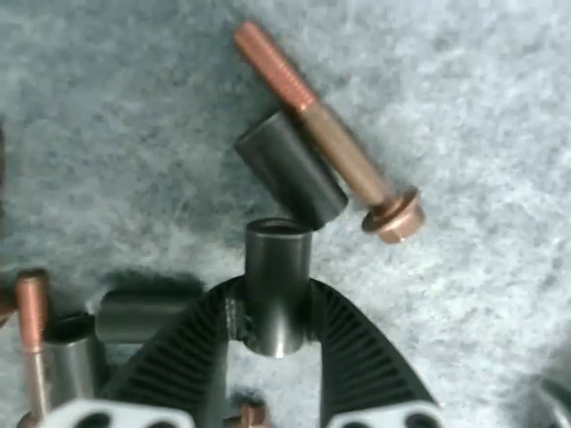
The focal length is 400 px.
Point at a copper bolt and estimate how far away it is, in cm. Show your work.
Location: (395, 216)
Edge pixels: (258, 72), (413, 233)
Span in pixels = √((413 - 258)² + (233 - 72)²) = 223 px
Physical span ≈ 6.4 cm
Distance = focal length · physical span / span in pixels = 400 · 6.4 / 223 = 11.5 cm
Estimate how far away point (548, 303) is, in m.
0.14
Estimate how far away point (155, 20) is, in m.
0.11
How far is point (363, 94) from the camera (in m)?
0.12
